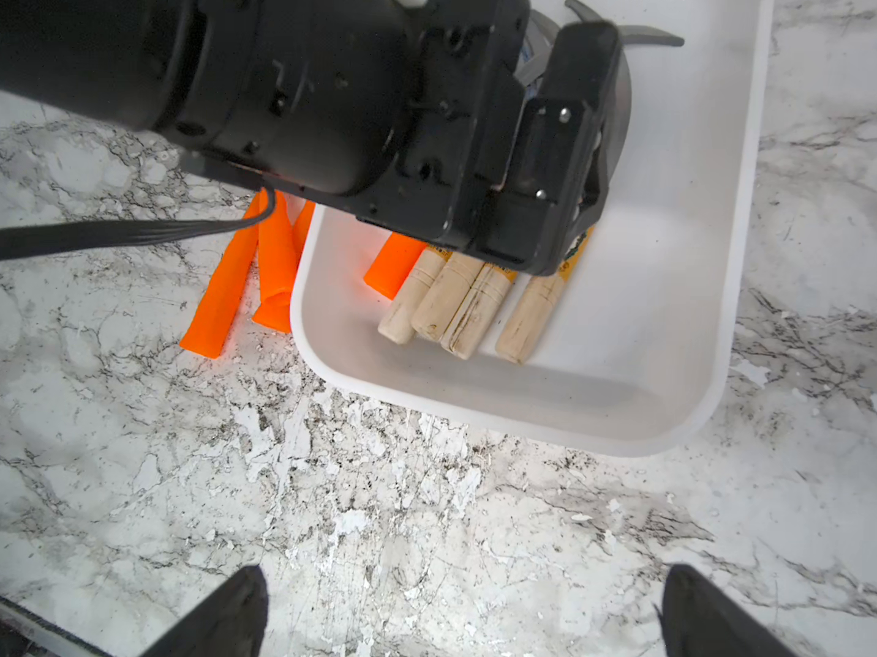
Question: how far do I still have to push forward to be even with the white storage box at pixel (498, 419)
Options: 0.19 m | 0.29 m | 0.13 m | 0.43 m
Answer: 0.13 m

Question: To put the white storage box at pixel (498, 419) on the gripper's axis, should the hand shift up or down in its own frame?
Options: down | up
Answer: down

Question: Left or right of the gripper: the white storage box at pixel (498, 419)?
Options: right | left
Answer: right

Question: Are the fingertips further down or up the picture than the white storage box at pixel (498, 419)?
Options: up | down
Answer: down

